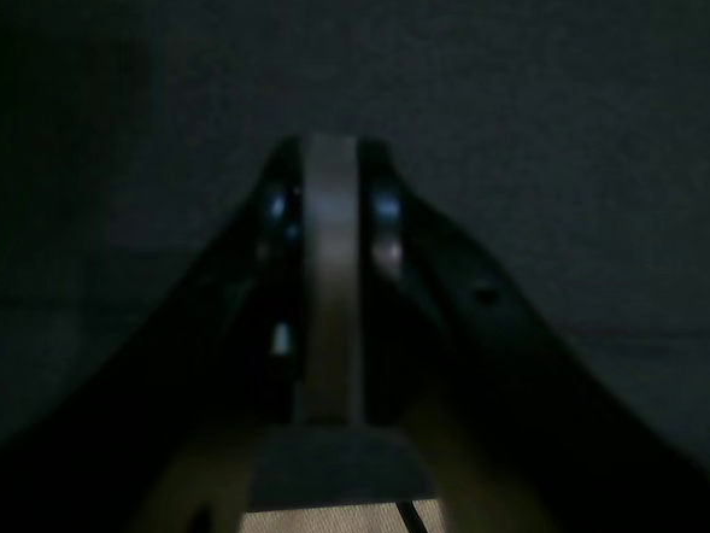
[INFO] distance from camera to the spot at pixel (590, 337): 237 mm
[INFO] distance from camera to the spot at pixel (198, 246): 193 mm
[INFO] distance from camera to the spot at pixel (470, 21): 198 mm
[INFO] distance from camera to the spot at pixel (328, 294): 91 mm
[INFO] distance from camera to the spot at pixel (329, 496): 223 mm
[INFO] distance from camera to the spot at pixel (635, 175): 226 mm
